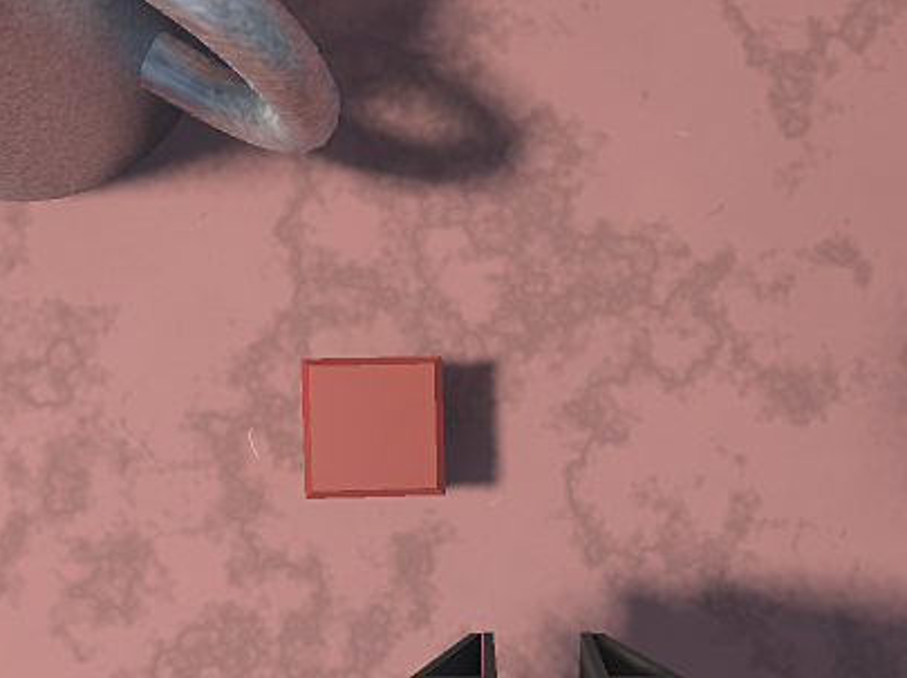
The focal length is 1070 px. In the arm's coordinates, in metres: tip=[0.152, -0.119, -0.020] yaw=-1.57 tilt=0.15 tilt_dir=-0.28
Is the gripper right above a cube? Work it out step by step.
Cube: at (372, 426)
Going straight down, the gripper lands at: (503, 602)
Offset right in the image ≈ -0.025 m
Offset up in the image ≈ 0.036 m
Image right, in the arm's axes = (cos(yaw), sin(yaw)) = (cos(-1.57), sin(-1.57)) = (0.001, -1.000)
Image up, in the arm's axes = (-sin(yaw), cos(yaw)) = (1.000, 0.001)
Move = offset right * image right + offset up * image up = -0.025 * (0.001, -1.000) + 0.036 * (1.000, 0.001) = (0.036, 0.025) m
Goal = tip + move = (0.152, -0.119) + (0.036, 0.025) = (0.188, -0.094) m
Length of the move = sqrt(0.036^2 + 0.025^2) = 0.044 m
Lined up (within 0.02 m)? 0.044 >= 0.02, so no
